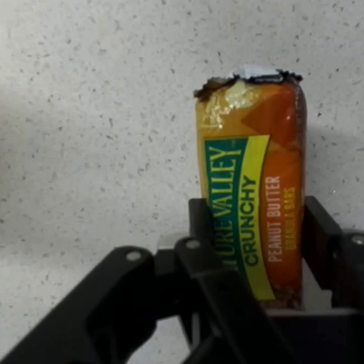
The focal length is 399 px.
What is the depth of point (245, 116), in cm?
14.1
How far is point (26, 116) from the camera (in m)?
0.230
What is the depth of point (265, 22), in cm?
20.9
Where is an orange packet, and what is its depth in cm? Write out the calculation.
Location: (247, 152)
Edges: (201, 188), (303, 188)
Size in the image = 303 - 201 = 102 px
True size ≈ 3.8 cm
Distance = focal length × true size / size in the image = 399 × 3.8 / 102 = 14.9 cm
